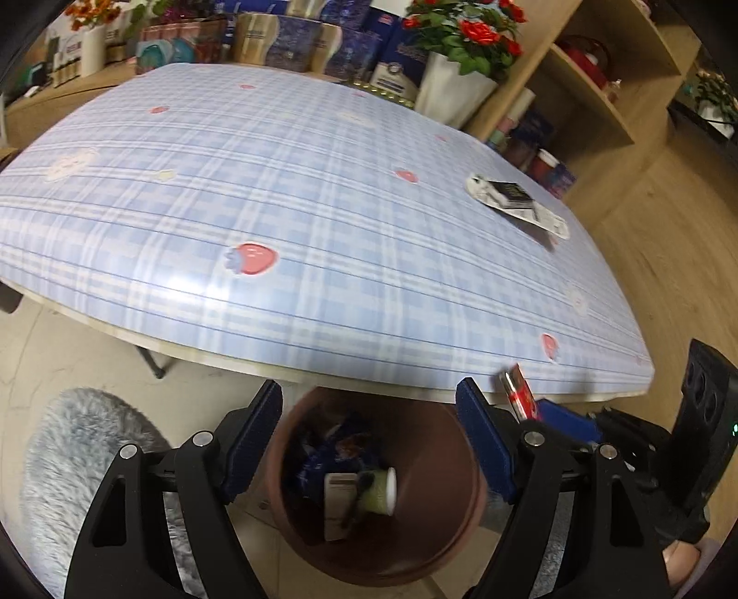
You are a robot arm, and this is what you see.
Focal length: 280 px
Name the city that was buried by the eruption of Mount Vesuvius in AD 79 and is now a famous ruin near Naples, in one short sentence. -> The city was Pompeii.
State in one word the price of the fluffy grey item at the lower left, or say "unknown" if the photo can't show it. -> Unknown
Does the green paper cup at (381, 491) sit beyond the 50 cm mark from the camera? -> no
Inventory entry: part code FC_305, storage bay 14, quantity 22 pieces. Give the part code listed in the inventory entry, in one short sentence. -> The part code is FC_305.
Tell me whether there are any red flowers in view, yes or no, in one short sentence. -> Yes, there are red flowers in view.
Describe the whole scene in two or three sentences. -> A table with a light blue plaid cover fills most of the view, with packages, flowers and wooden shelves beyond it. Below its near edge are a round brown bin holding some rubbish and a fluffy grey item. Dark gripper jaws reach in from the bottom of the photo.
